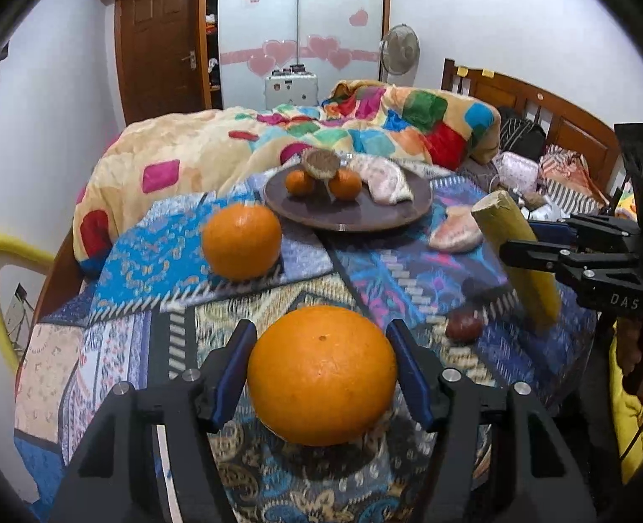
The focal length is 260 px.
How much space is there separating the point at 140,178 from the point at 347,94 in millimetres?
949

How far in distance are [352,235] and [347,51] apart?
2186 mm

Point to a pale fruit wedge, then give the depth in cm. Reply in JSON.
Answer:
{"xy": [384, 181], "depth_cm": 28.8}

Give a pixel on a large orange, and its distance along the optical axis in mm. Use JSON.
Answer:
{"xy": [322, 373], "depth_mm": 82}

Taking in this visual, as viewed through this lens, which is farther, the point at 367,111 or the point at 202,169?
the point at 367,111

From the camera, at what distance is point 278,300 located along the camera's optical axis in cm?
18.8

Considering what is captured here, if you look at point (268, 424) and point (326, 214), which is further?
point (326, 214)

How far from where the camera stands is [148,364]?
14.1 cm

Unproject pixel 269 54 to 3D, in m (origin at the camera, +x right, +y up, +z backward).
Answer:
(-0.399, 1.571, -1.467)

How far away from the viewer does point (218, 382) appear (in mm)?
72

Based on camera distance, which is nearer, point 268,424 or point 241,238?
point 268,424

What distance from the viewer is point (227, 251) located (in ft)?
0.560

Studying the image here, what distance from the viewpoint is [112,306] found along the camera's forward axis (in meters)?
0.177

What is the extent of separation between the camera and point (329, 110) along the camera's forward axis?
98.0 cm

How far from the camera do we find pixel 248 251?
0.173 metres

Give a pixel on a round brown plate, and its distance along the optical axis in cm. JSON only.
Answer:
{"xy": [364, 214], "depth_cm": 26.6}

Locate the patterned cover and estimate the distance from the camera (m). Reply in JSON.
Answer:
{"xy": [364, 259], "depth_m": 0.219}

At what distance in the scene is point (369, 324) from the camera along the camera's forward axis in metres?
0.104

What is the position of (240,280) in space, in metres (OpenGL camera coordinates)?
(-0.066, -0.016, -0.203)

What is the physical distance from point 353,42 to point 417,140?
1766 millimetres

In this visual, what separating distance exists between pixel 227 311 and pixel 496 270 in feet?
0.788
